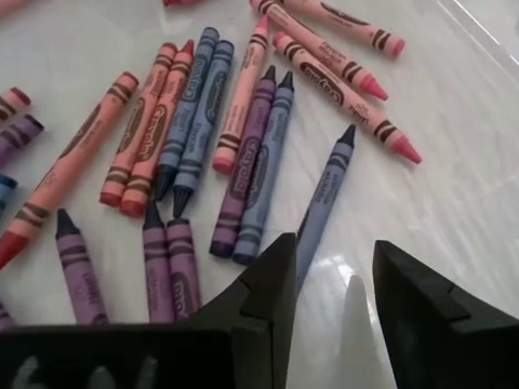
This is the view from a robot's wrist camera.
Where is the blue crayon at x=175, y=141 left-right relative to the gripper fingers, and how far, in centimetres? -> 6.1 left
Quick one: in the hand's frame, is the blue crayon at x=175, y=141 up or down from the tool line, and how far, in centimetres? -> 2.7 up
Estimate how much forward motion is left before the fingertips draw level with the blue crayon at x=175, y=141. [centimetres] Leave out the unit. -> 4.5
